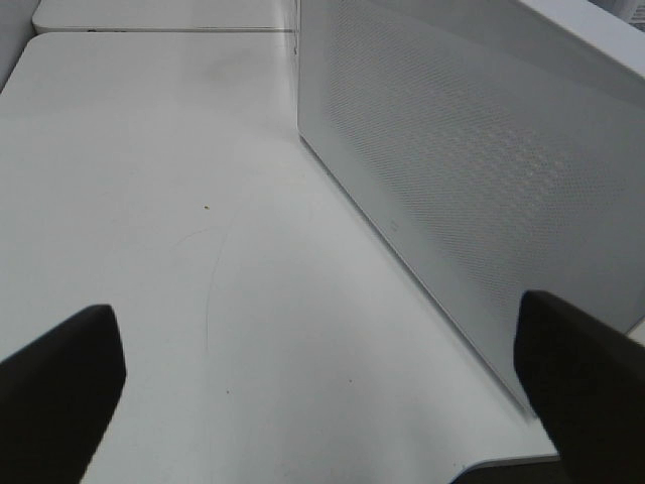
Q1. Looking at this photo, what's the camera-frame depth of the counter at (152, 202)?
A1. 47.8 centimetres

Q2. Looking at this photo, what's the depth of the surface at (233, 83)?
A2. 61.3 centimetres

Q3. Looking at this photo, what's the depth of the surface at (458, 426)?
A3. 35.3 centimetres

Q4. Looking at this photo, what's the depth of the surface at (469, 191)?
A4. 32.9 centimetres

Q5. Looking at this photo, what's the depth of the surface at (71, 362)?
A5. 9.8 centimetres

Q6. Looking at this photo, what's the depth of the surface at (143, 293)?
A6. 41.1 centimetres

